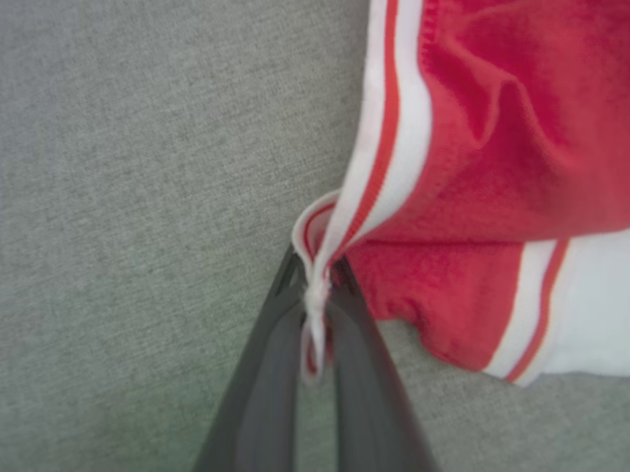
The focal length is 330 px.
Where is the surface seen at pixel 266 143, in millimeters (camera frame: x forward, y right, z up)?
(105, -16, 30)

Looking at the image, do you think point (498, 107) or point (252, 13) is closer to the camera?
point (498, 107)

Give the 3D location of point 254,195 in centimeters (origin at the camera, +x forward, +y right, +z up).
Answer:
(10.3, -1.9, 1.3)

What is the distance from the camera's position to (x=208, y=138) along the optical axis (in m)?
0.105

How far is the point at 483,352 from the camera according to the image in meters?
0.093

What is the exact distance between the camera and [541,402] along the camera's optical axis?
10.0 centimetres

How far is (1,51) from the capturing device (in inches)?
4.40

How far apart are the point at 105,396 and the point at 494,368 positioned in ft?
0.378

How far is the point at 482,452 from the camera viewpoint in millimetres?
98

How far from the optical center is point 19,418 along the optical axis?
9.6 cm

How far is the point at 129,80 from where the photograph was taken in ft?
0.356

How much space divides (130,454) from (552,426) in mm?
127

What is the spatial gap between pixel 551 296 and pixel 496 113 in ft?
0.177

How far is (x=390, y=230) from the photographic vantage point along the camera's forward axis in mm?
90

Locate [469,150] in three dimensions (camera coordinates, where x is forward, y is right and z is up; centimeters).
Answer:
(8.8, 4.1, 2.3)

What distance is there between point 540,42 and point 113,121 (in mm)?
139

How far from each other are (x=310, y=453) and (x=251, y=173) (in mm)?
86

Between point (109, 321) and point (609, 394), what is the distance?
0.510 feet

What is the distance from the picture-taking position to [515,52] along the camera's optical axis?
97 mm
